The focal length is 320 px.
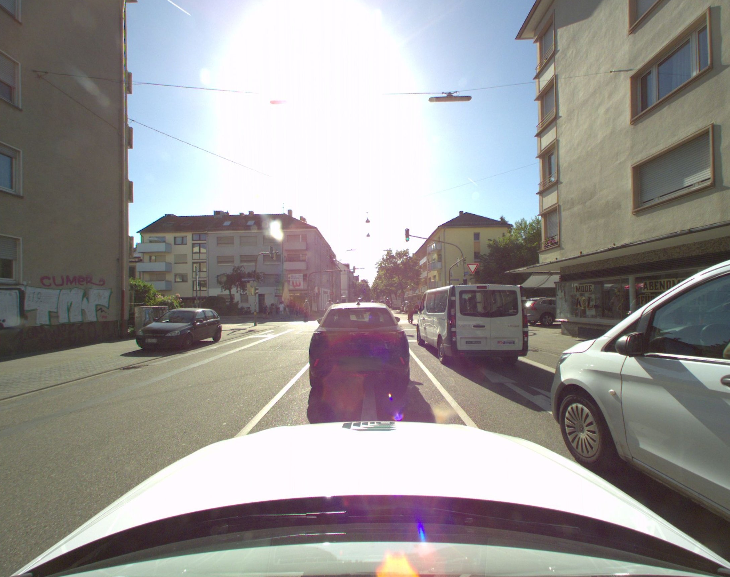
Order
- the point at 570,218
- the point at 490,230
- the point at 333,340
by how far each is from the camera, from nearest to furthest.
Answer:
the point at 333,340
the point at 570,218
the point at 490,230

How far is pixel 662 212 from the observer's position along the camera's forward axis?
9076 millimetres

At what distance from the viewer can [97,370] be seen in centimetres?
805

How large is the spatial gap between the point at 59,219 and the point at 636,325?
16.1 m

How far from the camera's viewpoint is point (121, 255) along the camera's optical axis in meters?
14.4

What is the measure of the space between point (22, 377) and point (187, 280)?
44587mm

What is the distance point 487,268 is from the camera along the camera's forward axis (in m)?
41.8

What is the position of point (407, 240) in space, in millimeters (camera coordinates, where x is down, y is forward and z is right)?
(-3246, 22284, 2920)

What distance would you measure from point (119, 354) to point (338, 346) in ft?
29.4

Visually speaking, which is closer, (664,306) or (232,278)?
(664,306)

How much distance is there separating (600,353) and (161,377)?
777 centimetres

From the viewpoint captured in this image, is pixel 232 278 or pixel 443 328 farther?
pixel 232 278

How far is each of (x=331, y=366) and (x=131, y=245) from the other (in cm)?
1608

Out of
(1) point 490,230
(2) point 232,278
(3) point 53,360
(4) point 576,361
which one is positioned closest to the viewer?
(4) point 576,361

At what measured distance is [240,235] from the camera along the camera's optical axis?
47641mm

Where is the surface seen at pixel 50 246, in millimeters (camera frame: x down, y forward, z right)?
(-1424, 11167, -10821)

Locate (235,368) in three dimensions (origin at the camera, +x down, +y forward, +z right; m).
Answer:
(1.91, 7.80, -3.14)

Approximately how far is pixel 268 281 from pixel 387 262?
65.8ft

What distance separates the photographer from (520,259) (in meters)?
38.4

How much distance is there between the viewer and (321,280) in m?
52.1

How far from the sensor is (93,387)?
250 inches

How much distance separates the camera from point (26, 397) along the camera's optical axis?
18.9ft
